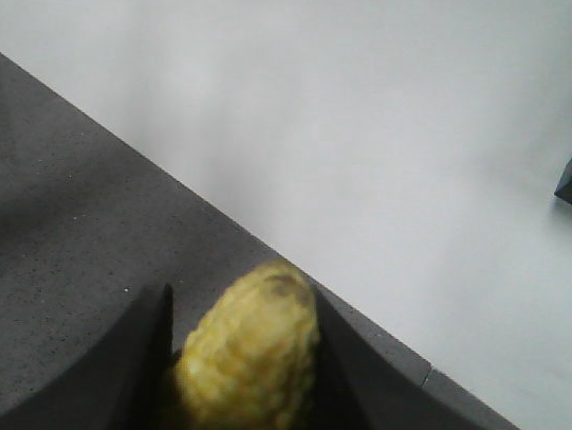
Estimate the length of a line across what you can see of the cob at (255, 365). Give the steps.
Actual span ≈ 2.3 cm
Edges: (180, 355), (313, 374)
Span in the image = √((313 - 180)² + (374 - 355)²) = 134 px
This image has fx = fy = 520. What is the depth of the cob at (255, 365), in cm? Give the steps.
Depth = focal length × actual span / span in the image = 520 × 2.3 / 134 = 8.9 cm
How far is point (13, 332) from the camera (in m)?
0.554
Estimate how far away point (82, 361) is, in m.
0.083
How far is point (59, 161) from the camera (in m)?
0.744
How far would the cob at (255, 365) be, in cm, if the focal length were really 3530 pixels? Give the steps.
Depth = focal length × actual span / span in the image = 3530 × 2.3 / 134 = 60.6 cm
